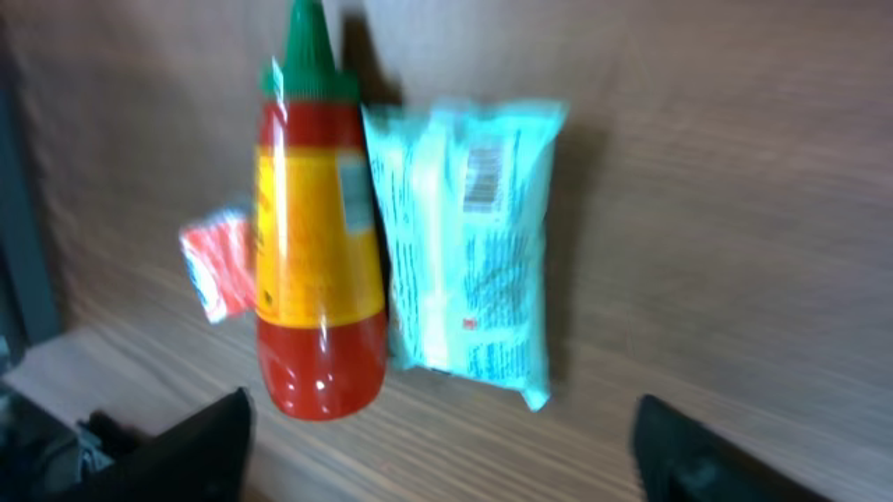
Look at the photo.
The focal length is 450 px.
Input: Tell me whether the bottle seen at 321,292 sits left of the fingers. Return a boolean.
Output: true
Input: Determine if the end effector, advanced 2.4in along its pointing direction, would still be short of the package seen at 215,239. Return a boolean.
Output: true
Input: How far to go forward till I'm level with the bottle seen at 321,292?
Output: around 0.094m
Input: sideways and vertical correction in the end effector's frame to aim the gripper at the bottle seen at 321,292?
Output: 0.051m to the left, 0.024m down
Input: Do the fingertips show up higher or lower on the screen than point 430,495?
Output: higher
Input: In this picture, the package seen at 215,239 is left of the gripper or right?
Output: left
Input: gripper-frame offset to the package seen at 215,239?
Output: 0.122m to the left, 0.024m down, 0.149m forward
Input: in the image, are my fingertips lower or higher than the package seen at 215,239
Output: lower
